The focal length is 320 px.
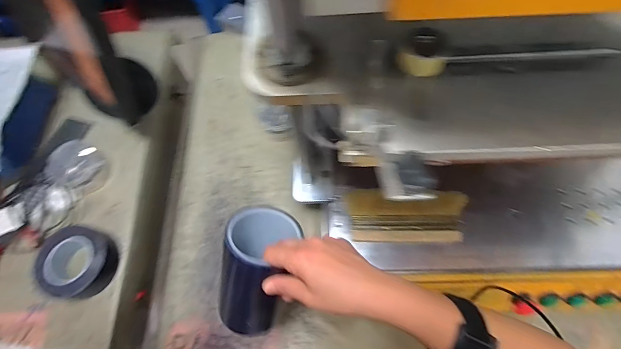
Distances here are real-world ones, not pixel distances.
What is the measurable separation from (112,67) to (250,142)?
29.7 centimetres

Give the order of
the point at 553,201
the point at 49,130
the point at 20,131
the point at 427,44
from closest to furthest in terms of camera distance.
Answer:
the point at 427,44
the point at 553,201
the point at 20,131
the point at 49,130

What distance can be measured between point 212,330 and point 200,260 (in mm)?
134

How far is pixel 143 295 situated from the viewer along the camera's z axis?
71.2 centimetres

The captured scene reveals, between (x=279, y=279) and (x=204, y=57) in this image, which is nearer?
(x=279, y=279)

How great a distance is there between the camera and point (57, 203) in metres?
0.68

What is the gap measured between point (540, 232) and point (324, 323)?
0.42 metres

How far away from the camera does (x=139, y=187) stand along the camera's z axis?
0.70 metres

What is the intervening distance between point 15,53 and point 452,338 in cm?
95.3

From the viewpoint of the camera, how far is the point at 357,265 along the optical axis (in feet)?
0.98

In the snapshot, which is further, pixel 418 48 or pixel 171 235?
pixel 171 235

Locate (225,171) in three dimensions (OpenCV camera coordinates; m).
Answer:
(-0.184, -0.007, 0.701)

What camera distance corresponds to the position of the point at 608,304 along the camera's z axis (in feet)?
1.73

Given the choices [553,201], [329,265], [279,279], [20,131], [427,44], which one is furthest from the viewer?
[20,131]

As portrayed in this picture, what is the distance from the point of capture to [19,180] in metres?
0.69

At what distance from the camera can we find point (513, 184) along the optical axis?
57.6cm

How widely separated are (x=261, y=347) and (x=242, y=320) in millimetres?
193

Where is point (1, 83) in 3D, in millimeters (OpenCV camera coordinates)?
(-643, -190, 671)

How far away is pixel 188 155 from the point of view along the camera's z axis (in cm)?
71.9

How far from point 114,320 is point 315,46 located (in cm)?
61.5

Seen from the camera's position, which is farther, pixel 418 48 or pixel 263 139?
pixel 263 139

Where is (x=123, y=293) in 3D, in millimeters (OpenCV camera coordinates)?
(-369, 235, 636)

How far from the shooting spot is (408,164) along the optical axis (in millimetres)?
211
